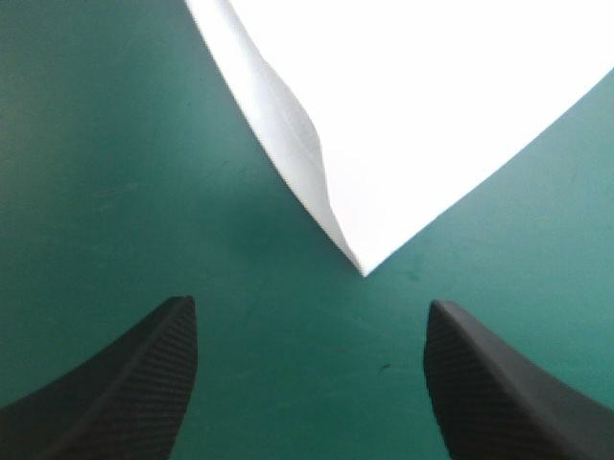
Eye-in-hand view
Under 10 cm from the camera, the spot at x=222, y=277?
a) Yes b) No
b) No
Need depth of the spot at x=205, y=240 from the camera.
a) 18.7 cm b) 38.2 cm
a) 18.7 cm
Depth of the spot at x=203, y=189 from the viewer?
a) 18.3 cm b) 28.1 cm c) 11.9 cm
a) 18.3 cm
